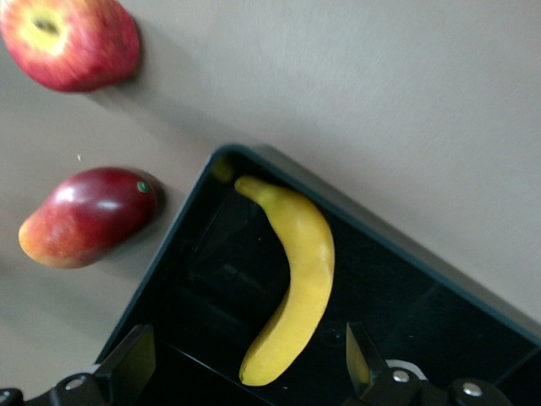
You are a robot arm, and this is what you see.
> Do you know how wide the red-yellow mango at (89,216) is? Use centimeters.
around 5.9 centimeters
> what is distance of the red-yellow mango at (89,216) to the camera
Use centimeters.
around 23.0 centimeters
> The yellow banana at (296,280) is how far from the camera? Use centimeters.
around 23.2 centimeters
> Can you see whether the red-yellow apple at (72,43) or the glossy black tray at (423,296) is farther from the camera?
the glossy black tray
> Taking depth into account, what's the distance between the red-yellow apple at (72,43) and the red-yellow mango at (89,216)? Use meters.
around 0.111 meters
